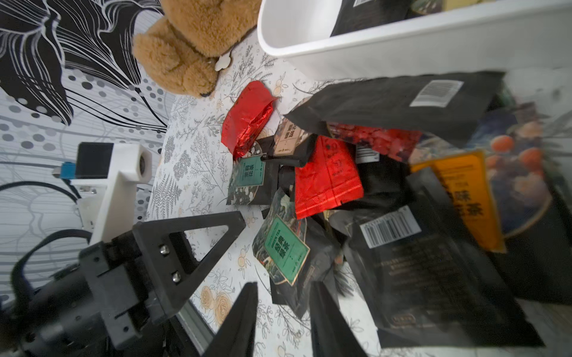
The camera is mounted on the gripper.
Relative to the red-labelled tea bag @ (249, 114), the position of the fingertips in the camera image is lower.
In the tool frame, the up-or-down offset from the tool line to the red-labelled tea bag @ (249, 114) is 4 cm up.
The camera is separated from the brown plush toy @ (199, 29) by 29 cm.
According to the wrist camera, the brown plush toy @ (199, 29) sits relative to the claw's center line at 14 cm up.
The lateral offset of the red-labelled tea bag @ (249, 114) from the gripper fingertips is 4 cm to the left.
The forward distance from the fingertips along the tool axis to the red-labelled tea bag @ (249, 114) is 18 cm.
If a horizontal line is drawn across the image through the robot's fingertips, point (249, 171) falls above it.
